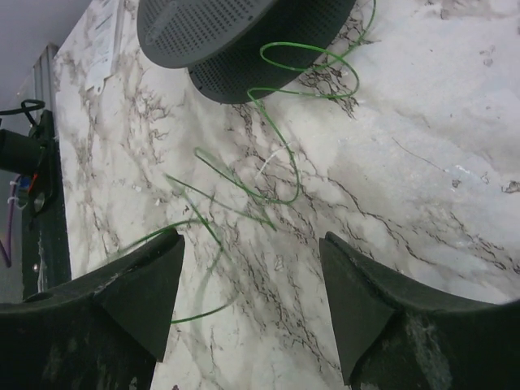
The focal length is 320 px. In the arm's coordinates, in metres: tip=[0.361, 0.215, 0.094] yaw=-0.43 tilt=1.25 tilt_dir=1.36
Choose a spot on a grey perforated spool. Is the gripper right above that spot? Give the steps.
Grey perforated spool: at (212, 36)
Going straight down, the gripper lands at: (321, 256)
Gap right in the picture ≈ -0.041 m
Gap up in the picture ≈ 0.153 m
Picture right, in the arm's axes = (cos(yaw), sin(yaw)) = (cos(-0.43), sin(-0.43)) = (0.909, -0.417)
Picture up, in the arm's axes = (-sin(yaw), cos(yaw)) = (0.417, 0.909)
Move = gap right × picture right + gap up × picture up = -0.041 × (0.909, -0.417) + 0.153 × (0.417, 0.909) = (0.027, 0.156) m
Goal = tip + move = (0.361, 0.215) + (0.027, 0.156) = (0.388, 0.371) m
Length of the move = √(0.027² + 0.156²) = 0.158 m
Lined up (within 0.02 m)? 0.158 ≥ 0.02, so no
